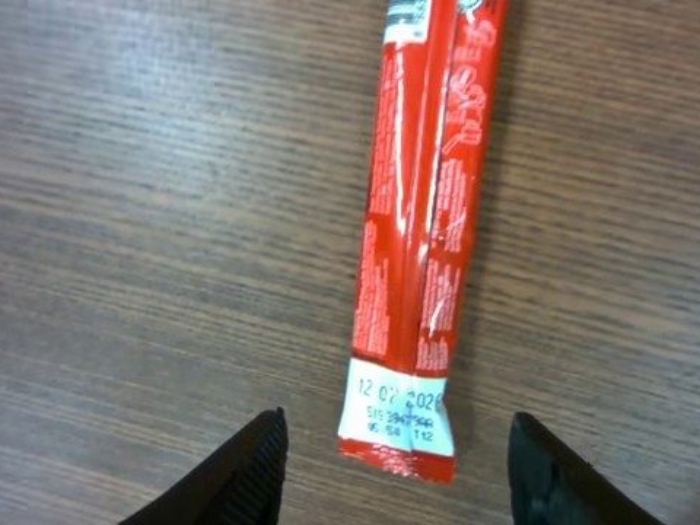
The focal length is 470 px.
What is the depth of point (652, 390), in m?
0.13
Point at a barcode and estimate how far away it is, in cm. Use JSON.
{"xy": [416, 26], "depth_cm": 11.3}
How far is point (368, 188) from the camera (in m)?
0.12
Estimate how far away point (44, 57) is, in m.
0.14
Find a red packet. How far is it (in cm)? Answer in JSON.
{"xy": [445, 31], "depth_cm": 11.2}
